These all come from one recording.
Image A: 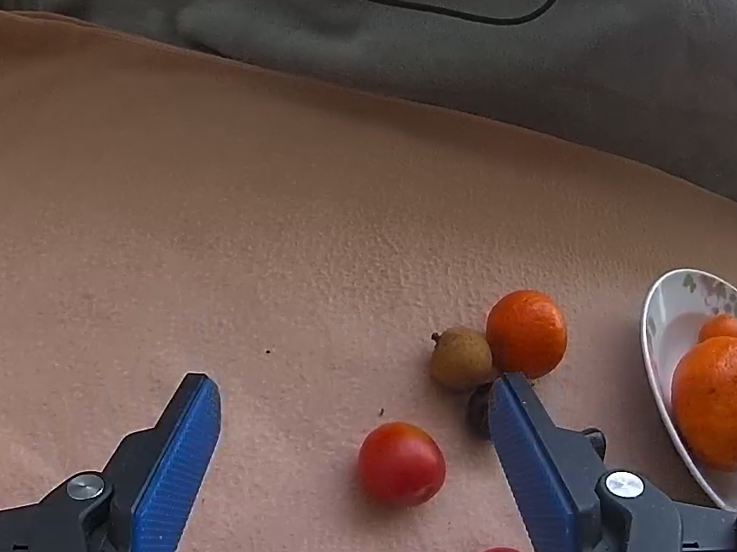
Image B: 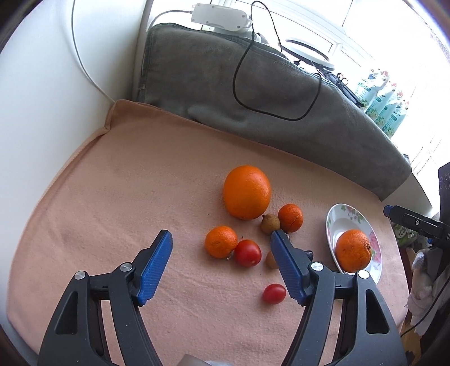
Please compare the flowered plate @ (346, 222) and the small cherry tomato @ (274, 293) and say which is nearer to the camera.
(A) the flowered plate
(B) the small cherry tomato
(B) the small cherry tomato
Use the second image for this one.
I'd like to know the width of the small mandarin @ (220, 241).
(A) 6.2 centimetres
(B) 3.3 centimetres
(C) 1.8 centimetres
(B) 3.3 centimetres
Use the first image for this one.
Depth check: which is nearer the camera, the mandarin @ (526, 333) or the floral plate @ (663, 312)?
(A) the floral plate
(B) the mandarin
(B) the mandarin
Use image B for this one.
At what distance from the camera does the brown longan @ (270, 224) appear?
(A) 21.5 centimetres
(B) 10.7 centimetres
(A) 21.5 centimetres
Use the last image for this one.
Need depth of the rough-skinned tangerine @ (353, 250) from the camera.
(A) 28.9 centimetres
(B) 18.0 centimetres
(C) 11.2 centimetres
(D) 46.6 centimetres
(B) 18.0 centimetres
